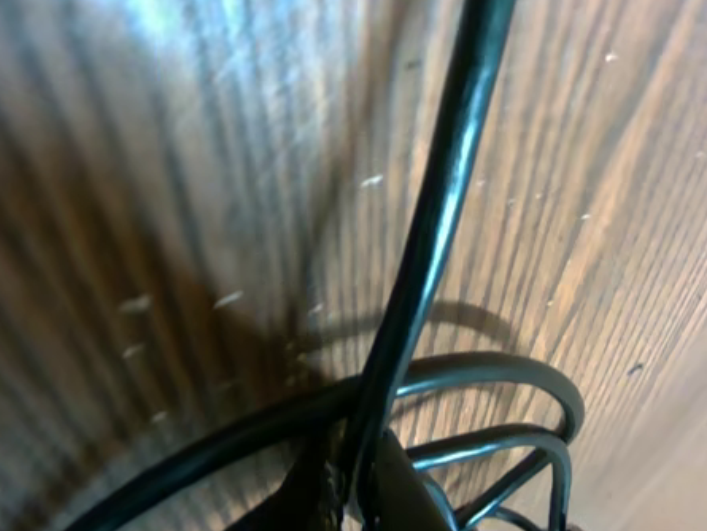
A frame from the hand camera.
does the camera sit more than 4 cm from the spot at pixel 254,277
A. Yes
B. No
A
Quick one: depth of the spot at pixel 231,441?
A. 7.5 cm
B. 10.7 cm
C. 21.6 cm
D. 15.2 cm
A
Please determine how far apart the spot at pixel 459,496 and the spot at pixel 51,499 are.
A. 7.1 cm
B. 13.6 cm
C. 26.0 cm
B
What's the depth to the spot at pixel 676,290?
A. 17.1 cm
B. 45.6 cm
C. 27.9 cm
A
